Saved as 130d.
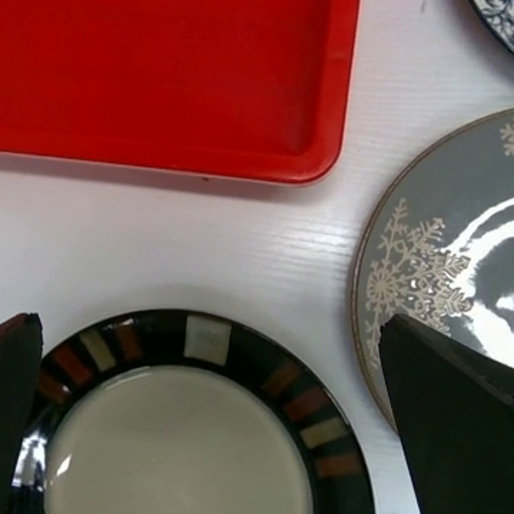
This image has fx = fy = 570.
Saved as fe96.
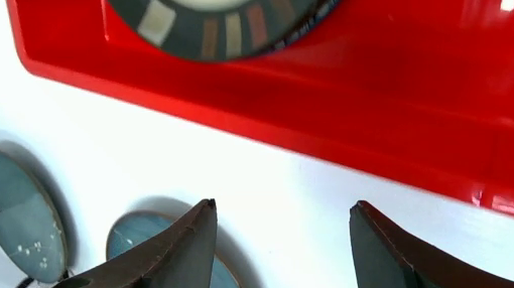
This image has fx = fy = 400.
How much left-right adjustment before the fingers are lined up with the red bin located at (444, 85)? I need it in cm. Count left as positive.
-9.6
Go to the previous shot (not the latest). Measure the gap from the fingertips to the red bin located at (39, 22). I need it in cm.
29.6
